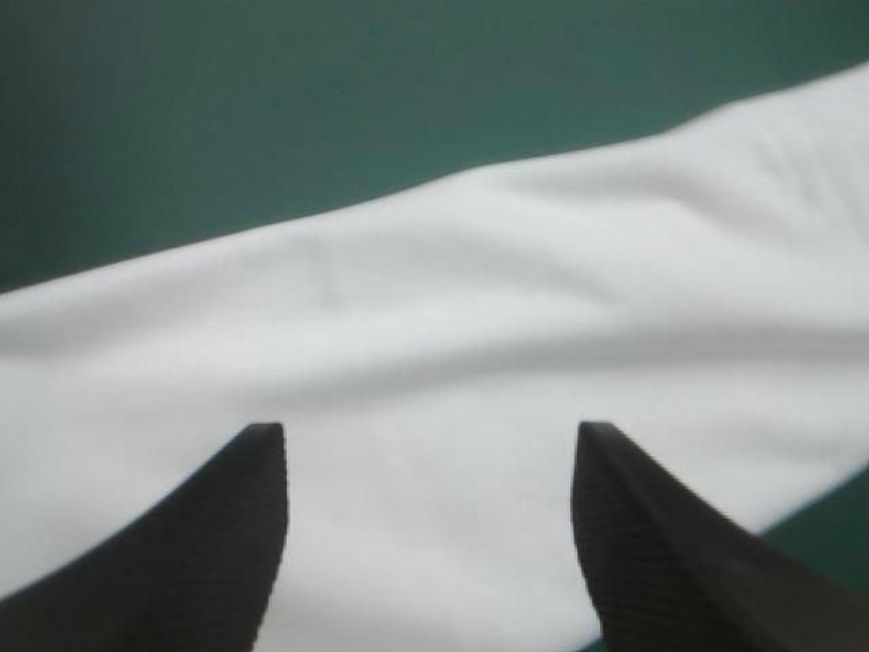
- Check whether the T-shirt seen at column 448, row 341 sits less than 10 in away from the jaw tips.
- yes
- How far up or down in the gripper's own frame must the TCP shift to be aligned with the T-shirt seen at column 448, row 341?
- down by 1.3 in
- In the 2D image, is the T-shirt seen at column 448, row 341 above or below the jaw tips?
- above
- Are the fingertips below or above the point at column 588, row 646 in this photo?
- above
